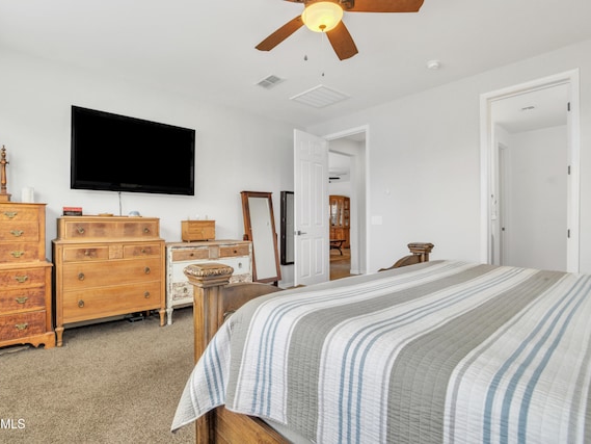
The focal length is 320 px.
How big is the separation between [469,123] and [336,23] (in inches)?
90.3

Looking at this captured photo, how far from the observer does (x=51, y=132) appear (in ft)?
9.63

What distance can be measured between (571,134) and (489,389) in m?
3.27

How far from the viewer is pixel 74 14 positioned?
2263 mm

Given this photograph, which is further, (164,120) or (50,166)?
(164,120)

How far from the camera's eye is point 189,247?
10.9ft

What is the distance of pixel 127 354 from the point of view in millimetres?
2393

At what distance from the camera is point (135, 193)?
3.43 metres

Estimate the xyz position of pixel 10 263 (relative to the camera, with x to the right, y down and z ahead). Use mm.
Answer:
(-2205, 321, 2351)

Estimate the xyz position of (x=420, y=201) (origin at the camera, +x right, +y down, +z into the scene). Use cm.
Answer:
(148, -25, 382)

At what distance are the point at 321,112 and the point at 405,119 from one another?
1.18m

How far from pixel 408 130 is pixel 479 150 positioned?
2.83 ft

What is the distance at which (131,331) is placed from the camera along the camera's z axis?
292 cm

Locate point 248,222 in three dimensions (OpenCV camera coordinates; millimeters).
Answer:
(-648, 0, 4294)

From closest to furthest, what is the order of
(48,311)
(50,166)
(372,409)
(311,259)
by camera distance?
1. (372,409)
2. (48,311)
3. (50,166)
4. (311,259)

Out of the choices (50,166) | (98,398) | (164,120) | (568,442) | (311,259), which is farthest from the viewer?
(311,259)

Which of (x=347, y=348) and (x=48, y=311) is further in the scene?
(x=48, y=311)

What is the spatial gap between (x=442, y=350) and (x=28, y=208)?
9.93 ft

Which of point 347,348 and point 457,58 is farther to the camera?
point 457,58

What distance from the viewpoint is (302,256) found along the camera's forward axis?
4398mm

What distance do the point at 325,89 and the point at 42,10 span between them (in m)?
2.63

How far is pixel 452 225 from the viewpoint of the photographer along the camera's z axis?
3.55 m

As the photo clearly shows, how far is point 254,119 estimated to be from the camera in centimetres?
454
